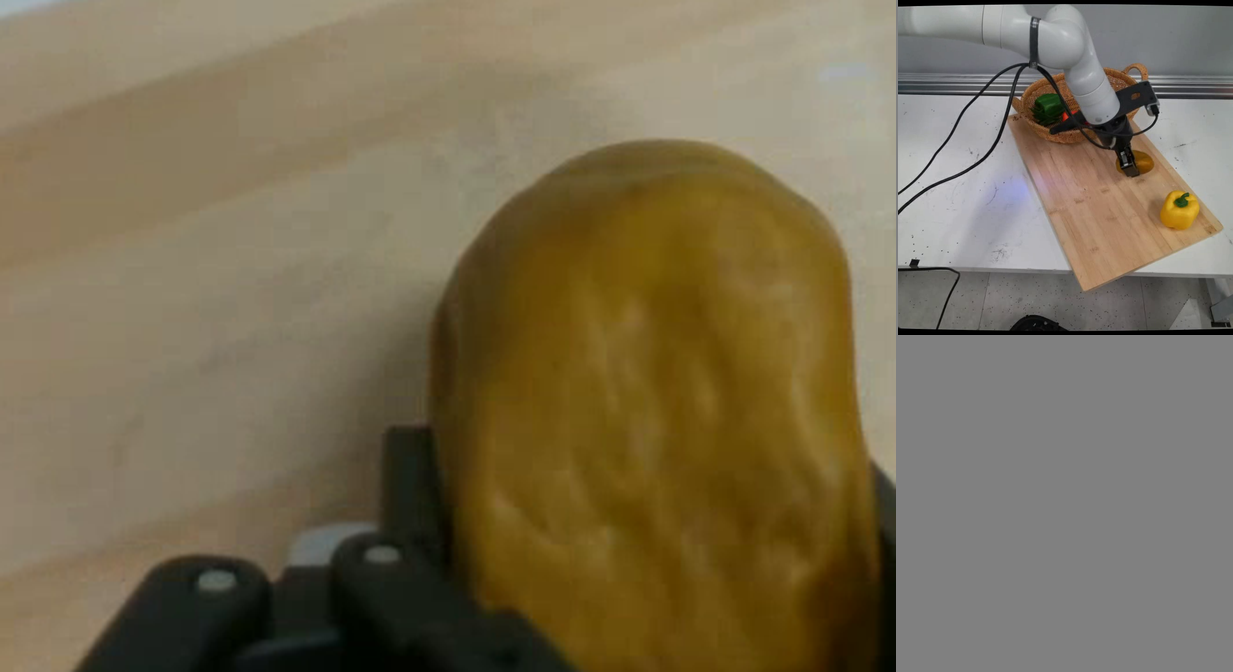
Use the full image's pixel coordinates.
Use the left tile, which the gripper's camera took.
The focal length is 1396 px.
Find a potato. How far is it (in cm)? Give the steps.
Position in the image: (649, 408)
Endpoints: (438, 458), (859, 415)
Apparent size = √((859 − 438)² + (458 − 415)²) = 423 px
Actual size ≈ 4.4 cm
Distance = focal length × actual size / apparent size = 1396 × 4.4 / 423 = 14.5 cm
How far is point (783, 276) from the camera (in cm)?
14.3
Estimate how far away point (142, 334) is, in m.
0.233
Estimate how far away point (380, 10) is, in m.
0.245
